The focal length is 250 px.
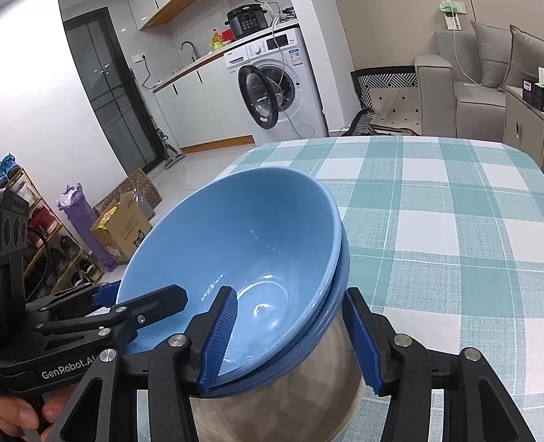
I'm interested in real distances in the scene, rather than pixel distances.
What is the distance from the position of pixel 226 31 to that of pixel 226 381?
248.7 centimetres

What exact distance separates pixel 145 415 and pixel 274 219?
24.3 cm

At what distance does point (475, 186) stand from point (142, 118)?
2798 millimetres

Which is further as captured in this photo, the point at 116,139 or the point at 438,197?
the point at 116,139

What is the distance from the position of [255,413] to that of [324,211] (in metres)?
0.163

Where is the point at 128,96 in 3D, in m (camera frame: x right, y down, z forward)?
(-1.535, -1.320, 2.037)

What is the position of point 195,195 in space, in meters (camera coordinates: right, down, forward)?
(-0.069, -0.023, 0.215)

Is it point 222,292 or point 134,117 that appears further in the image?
point 134,117

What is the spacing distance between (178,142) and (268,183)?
2.801m

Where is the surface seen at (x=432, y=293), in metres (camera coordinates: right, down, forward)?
(0.150, 0.068, 0.190)

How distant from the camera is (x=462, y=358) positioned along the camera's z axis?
0.054 metres

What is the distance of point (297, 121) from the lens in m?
1.622

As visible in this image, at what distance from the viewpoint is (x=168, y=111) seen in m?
2.328

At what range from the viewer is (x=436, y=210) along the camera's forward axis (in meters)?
0.267

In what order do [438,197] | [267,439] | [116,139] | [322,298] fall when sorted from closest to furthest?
1. [322,298]
2. [267,439]
3. [438,197]
4. [116,139]

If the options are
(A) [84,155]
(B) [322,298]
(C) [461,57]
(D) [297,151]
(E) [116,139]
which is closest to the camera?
(B) [322,298]

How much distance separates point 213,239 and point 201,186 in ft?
5.455

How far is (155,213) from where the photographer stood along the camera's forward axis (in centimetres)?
169.1

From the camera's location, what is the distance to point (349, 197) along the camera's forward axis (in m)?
0.348

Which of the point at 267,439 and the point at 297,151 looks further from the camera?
the point at 297,151

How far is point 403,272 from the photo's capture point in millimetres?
222

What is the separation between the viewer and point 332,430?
11.5 cm

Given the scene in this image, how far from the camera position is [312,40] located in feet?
3.937
